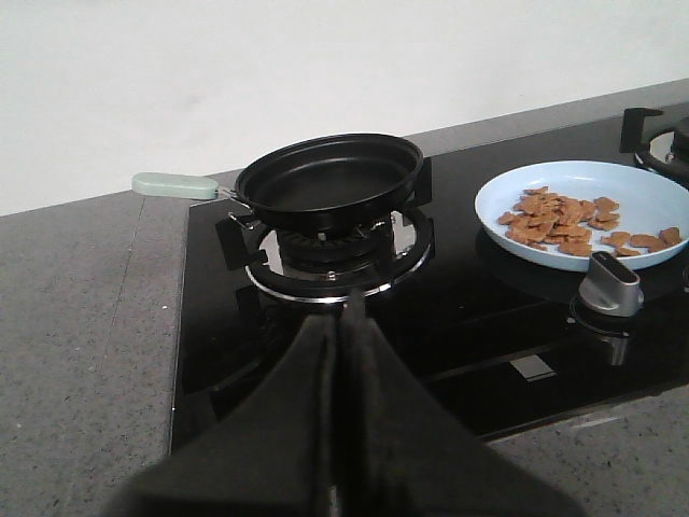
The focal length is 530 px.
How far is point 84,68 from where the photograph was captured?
0.635 meters

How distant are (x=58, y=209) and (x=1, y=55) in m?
0.193

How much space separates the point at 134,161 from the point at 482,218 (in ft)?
1.540

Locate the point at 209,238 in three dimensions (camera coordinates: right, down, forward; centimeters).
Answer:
(-14.6, 0.4, 56.7)

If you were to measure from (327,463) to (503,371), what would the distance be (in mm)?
299

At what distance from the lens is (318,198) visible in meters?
0.488

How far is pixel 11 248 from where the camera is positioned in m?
0.611

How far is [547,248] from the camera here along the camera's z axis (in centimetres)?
45.3

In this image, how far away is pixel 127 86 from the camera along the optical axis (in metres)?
0.655

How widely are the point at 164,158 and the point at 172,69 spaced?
0.391 feet

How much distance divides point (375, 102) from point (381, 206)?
37.3 cm

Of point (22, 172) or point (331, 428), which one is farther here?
point (22, 172)

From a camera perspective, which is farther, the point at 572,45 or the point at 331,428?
the point at 572,45

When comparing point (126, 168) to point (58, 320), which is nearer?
point (58, 320)

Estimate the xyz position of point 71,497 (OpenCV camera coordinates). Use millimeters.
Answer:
(-162, 155, 314)

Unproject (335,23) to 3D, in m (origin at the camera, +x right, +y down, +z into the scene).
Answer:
(-0.013, -0.269, 0.675)

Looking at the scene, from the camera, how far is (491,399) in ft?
1.094

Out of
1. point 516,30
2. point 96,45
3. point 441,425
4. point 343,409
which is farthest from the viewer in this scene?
point 516,30

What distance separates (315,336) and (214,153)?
652 millimetres

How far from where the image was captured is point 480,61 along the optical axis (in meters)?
0.746

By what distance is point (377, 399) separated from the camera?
8.2 cm

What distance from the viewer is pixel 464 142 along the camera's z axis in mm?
725

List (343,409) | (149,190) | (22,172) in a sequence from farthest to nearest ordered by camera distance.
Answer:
1. (22,172)
2. (149,190)
3. (343,409)
